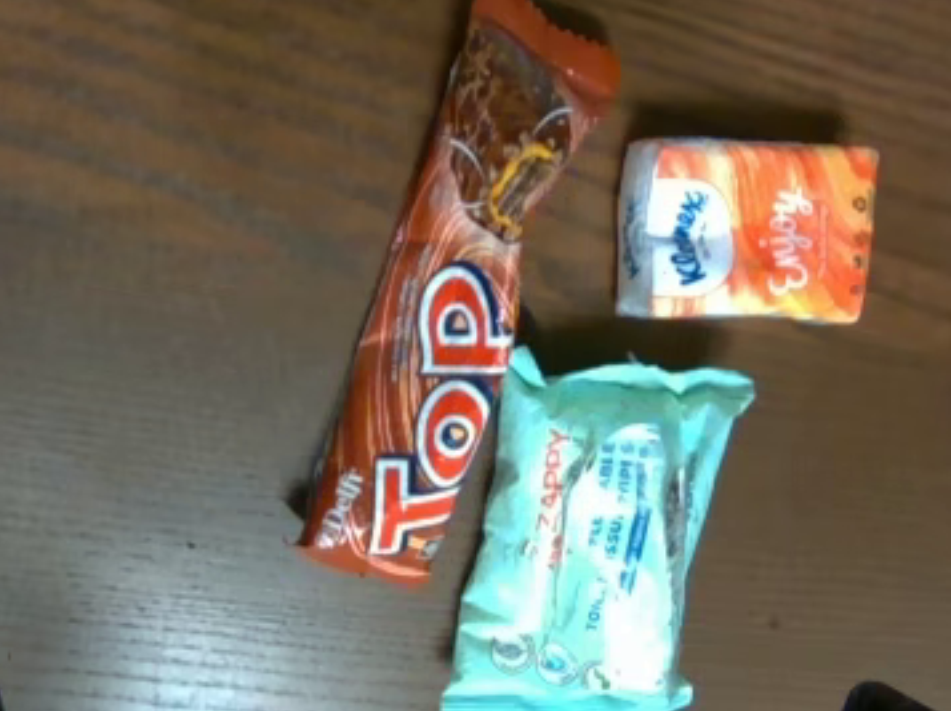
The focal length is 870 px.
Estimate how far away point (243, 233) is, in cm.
25.2
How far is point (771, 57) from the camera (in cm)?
26.8
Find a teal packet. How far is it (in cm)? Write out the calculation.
Position in the image: (611, 432)
Edges: (487, 529), (688, 568)
Span in the image = √((688 − 487)² + (568 − 529)²) = 205 px
Actual span ≈ 6.3 cm
Distance = focal length × actual span / span in the image = 870 × 6.3 / 205 = 26.7 cm
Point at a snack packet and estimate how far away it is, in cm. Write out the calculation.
Position in the image: (747, 214)
Edges: (618, 225), (868, 235)
Span in the image = √((868 − 618)² + (235 − 225)²) = 250 px
Actual span ≈ 7.4 cm
Distance = focal length × actual span / span in the image = 870 × 7.4 / 250 = 25.8 cm
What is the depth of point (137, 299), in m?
0.251
